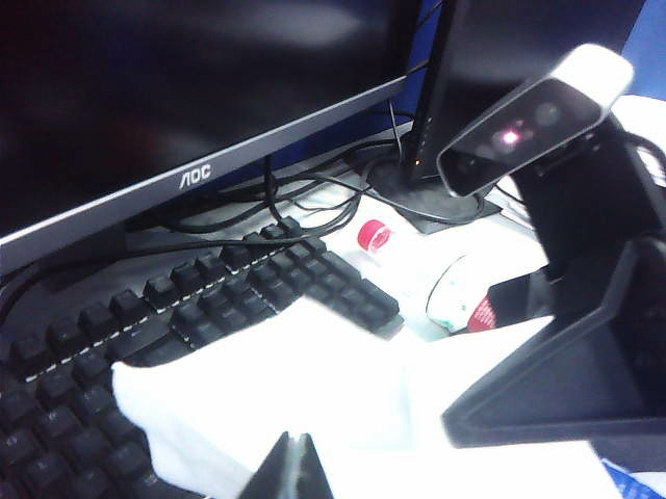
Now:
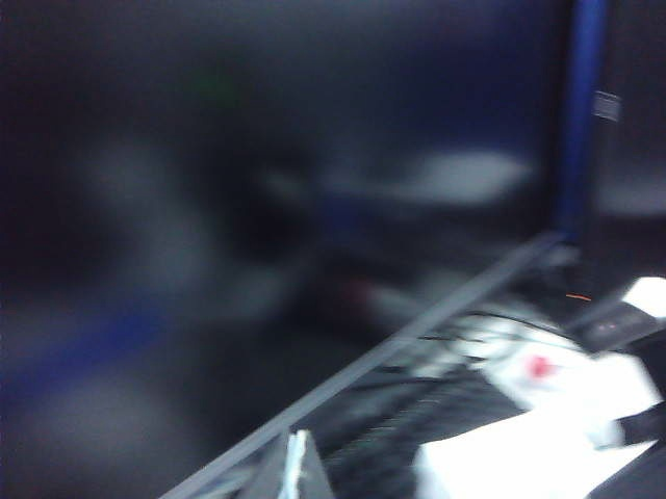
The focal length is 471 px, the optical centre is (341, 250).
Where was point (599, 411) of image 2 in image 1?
[434, 283]
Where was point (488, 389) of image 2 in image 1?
[318, 256]
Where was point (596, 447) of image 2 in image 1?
[433, 322]
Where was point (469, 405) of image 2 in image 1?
[294, 277]
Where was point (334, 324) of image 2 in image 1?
[54, 100]
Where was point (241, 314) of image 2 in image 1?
out of view
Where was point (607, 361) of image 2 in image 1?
[439, 234]
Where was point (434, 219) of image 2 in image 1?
out of view
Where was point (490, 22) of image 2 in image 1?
out of view
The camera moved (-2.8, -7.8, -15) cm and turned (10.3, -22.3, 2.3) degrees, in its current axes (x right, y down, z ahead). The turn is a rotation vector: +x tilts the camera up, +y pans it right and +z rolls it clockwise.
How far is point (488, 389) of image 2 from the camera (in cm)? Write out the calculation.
Same point in image 1: (318, 256)
Lens distortion: small
With the camera's turn undone = (318, 256) rotated by (-10.3, 22.3, -2.3) degrees = (512, 343)
Parallax in y = 343 − 389 = -46 px
Pixels from centre = 343 − 250 = 93 px
Depth = (focal length × move down − pixels from centre × move ahead) ÷ parallax = (471 × (-7.8) − 93 × (-15)) ÷ (-46) = (-3673.8 − (-1395)) ÷ (-46) = -2278.8 ÷ (-46) = 49.5 cm
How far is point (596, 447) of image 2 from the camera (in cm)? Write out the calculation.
Same point in image 1: (433, 322)
Lens distortion: small
With the camera's turn undone = (433, 322) rotated by (-10.3, 22.3, -2.3) degrees = (668, 426)
Parallax in x = 668 − 596 = 72 px
Pixels from centre = 668 − 341 = 327 px
Depth = (focal length × move right − pixels from centre × move ahead) ÷ parallax = (471 × (-2.8) − 327 × (-15)) ÷ 72 = (-1318.8 − (-4905)) ÷ 72 = 3586.2 ÷ 72 = 49.8 cm
